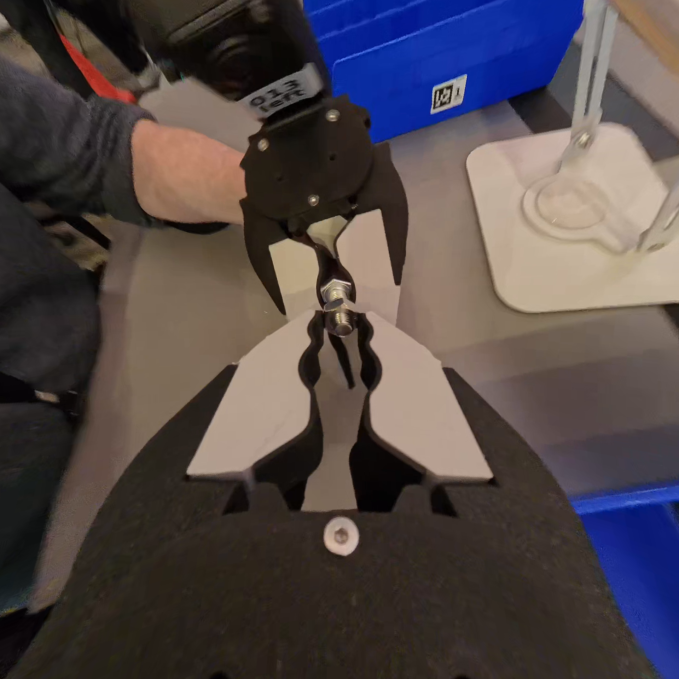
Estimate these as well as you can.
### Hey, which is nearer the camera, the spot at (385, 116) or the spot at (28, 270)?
the spot at (28, 270)

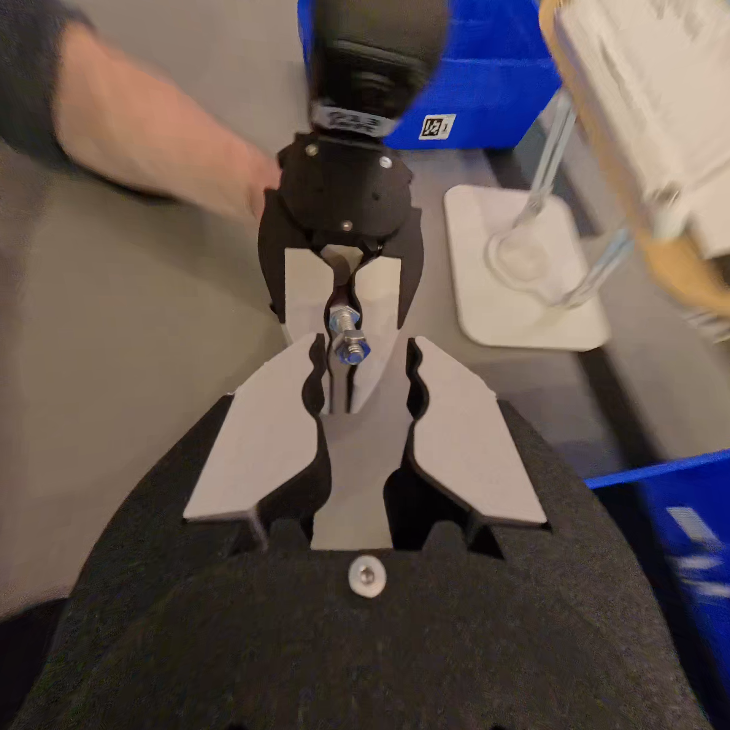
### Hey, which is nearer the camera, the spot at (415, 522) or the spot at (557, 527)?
the spot at (557, 527)

